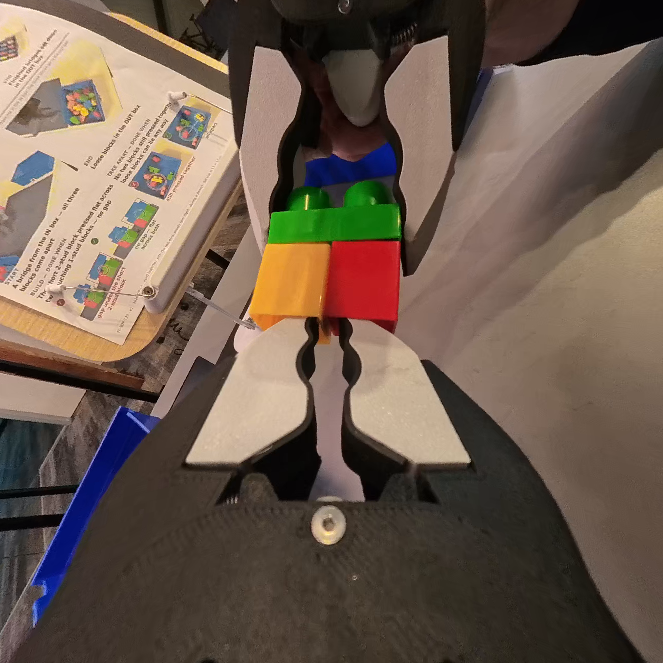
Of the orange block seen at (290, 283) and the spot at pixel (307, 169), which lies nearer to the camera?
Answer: The orange block seen at (290, 283).
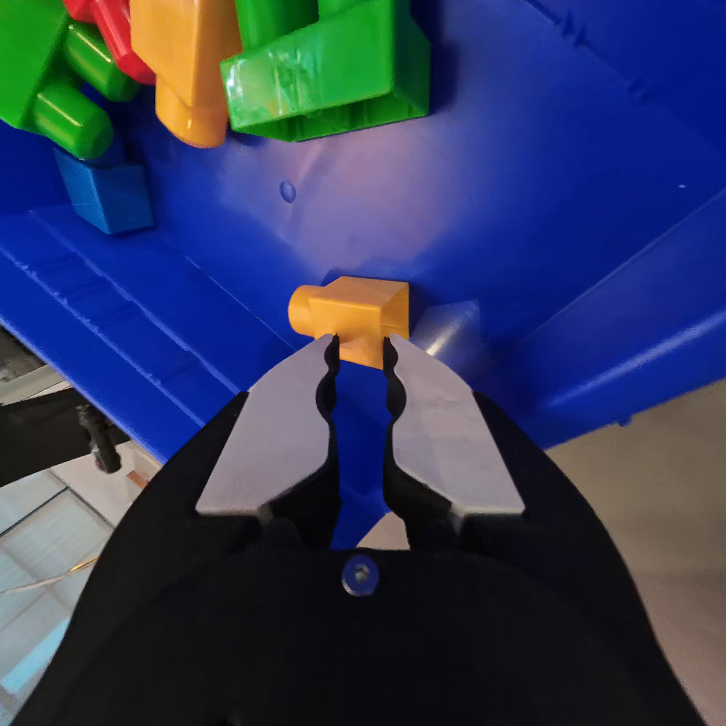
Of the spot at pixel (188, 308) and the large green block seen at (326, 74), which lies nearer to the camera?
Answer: The large green block seen at (326, 74).
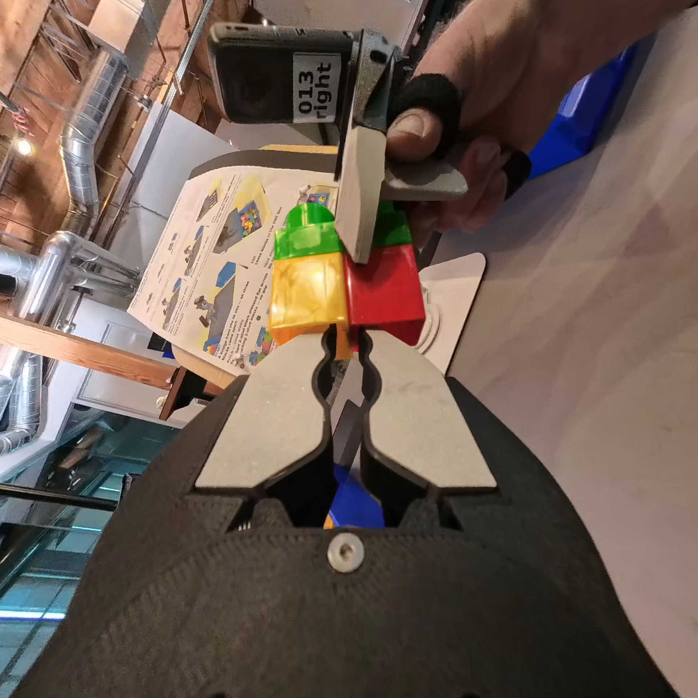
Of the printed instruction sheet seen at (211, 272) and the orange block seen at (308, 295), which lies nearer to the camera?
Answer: The orange block.
